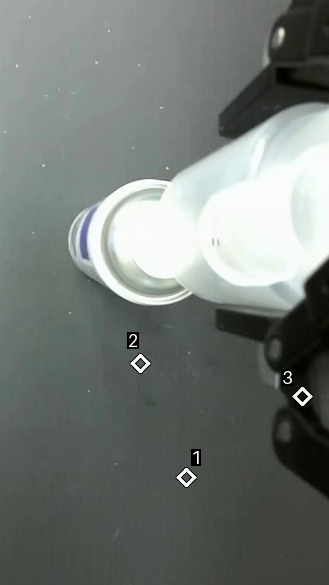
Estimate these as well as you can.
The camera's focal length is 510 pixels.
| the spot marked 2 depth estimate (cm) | 42 |
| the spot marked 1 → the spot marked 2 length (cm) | 11 |
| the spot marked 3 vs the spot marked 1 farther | spot marked 1 |
